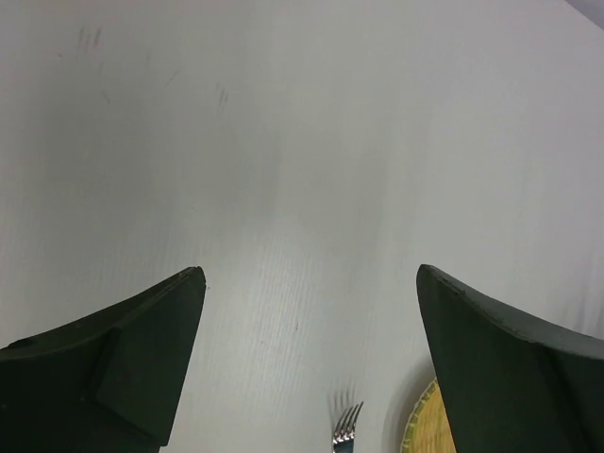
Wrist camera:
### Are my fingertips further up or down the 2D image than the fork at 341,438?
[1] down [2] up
[2]

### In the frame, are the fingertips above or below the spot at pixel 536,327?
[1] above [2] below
[1]

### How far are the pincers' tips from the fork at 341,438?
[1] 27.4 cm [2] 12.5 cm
[1]

